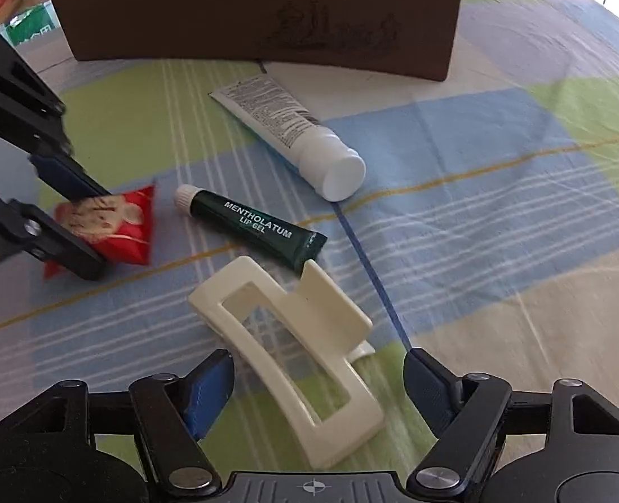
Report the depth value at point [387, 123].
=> roughly 25.3 centimetres
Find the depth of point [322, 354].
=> roughly 14.8 centimetres
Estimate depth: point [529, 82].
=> roughly 27.5 centimetres
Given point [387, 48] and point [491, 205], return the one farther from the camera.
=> point [387, 48]
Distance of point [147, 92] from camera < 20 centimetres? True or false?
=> false
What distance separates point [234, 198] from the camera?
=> roughly 22.5 centimetres
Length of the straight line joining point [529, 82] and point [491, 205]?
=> roughly 14.2 centimetres
